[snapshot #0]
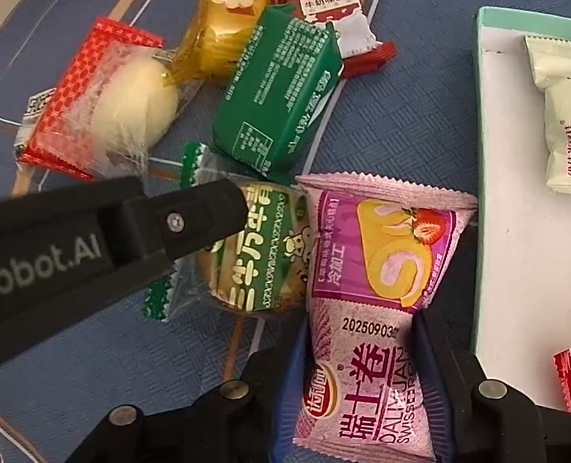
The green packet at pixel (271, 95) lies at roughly 6 inches from the camera.
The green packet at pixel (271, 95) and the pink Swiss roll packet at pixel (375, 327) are 4 inches apart.
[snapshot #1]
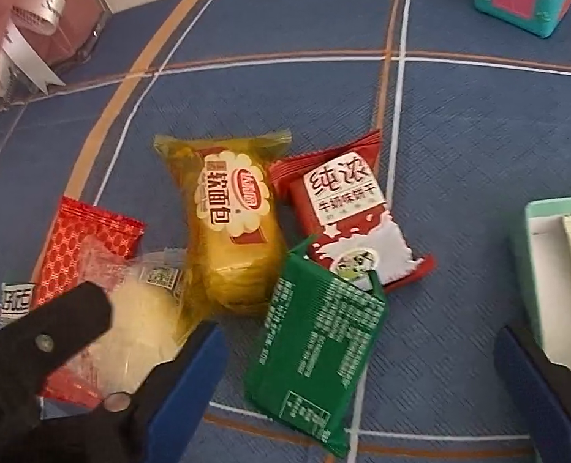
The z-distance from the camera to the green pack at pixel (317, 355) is 5 inches.
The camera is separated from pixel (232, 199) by 6 inches.
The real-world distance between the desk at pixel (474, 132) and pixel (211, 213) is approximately 6 inches.
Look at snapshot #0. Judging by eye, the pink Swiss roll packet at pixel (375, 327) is 4 inches from the camera.
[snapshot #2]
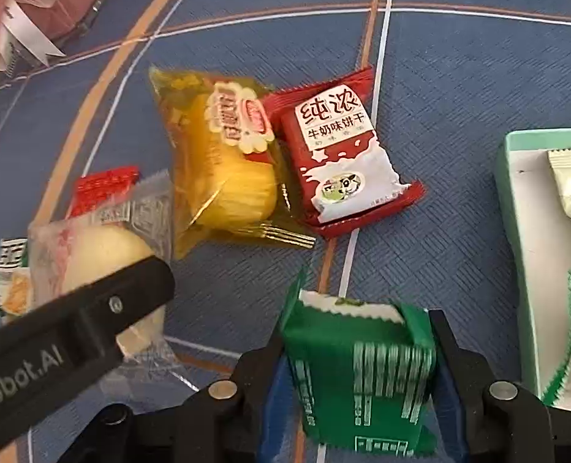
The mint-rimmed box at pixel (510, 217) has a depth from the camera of 5 inches.
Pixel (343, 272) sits 7 inches from the camera.
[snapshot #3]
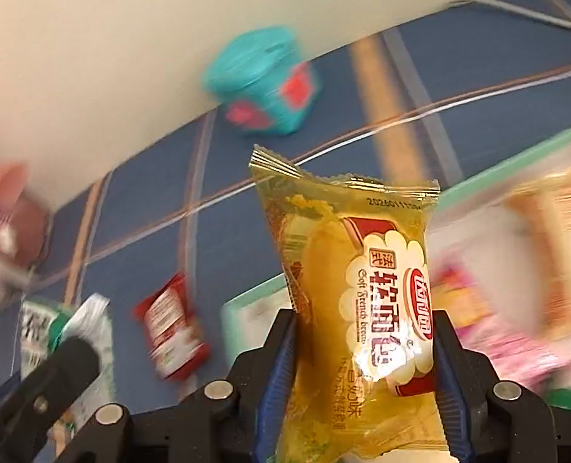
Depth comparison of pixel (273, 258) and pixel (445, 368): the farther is pixel (273, 258).
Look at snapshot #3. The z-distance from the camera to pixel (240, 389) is 3 inches.
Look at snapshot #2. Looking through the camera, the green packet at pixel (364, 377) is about 4 inches away.
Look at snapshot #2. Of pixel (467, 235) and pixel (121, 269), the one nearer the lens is pixel (121, 269).
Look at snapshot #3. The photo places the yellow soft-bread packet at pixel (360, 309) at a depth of 4 inches.
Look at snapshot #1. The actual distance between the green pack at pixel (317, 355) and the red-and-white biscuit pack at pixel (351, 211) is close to 3 inches.
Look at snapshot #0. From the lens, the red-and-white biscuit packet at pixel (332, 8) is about 7 inches away.
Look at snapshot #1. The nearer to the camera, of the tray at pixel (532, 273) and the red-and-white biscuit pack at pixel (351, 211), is the tray.
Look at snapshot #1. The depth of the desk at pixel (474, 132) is 7 inches.
